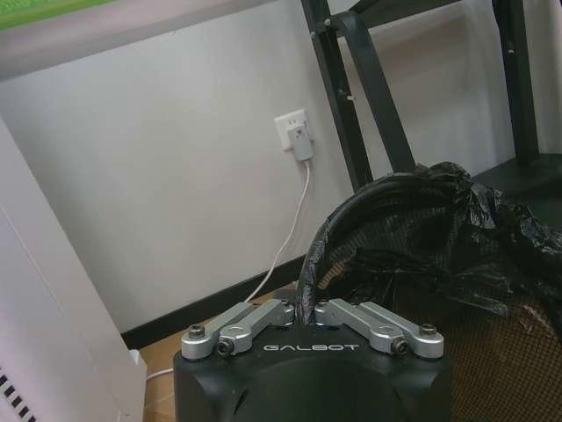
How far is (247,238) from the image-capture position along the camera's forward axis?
92.6 cm

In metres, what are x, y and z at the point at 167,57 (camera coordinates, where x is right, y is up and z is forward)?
(-0.263, 0.366, 0.782)

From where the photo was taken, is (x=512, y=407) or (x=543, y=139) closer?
(x=512, y=407)

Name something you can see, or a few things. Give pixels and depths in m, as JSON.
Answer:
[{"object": "bag liner", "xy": [492, 238], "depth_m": 0.260}, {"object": "wall socket", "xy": [287, 127], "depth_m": 0.881}]

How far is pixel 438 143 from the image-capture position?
3.357 ft

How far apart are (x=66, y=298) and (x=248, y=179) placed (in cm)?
50.5

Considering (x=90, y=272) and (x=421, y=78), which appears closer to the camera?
(x=90, y=272)

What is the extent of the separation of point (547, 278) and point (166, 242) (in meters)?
0.793

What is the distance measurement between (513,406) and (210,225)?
29.21 inches

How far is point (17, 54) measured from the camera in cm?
70.6

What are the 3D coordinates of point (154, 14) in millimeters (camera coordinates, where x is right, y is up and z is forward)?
(-282, 451, 756)

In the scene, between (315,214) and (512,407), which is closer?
(512,407)

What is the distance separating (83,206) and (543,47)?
1253 millimetres

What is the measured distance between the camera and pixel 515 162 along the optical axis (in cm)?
104.1

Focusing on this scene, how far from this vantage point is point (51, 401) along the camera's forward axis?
0.380 m

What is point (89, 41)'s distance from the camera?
0.735m

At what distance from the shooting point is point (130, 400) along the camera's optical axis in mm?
565

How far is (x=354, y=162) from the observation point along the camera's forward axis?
0.803m
